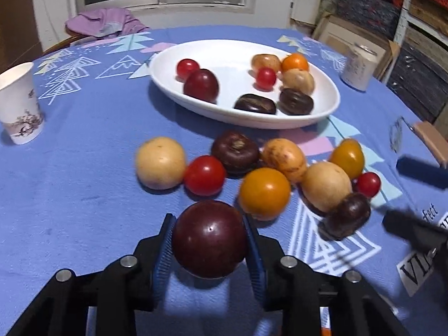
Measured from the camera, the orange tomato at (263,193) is fourteen centimetres away.
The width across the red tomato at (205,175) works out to three centimetres.
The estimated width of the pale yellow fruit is four centimetres.
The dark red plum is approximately four centimetres in width.
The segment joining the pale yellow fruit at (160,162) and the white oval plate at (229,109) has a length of seven centimetres.
